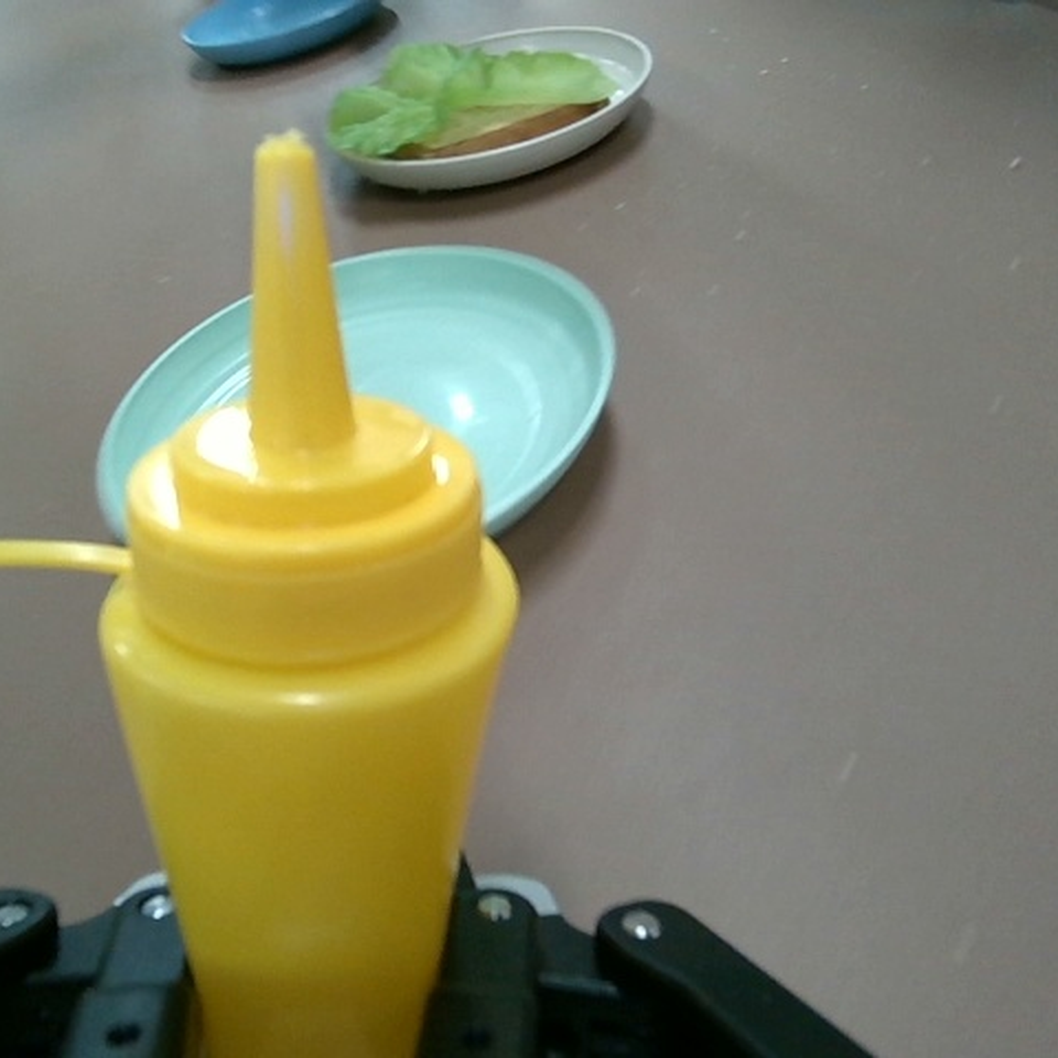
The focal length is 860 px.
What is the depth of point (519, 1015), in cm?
9.0
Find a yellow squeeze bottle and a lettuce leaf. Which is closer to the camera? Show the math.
Yellow squeeze bottle: pixel (309, 618), depth ≈ 7.8 cm
Lettuce leaf: pixel (426, 89), depth ≈ 49.8 cm
Depths: 7.8 < 49.8
Closer to the camera: yellow squeeze bottle
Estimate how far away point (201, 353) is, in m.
0.381
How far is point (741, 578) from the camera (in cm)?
25.5
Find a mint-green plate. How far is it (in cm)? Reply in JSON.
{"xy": [486, 340], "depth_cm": 35.7}
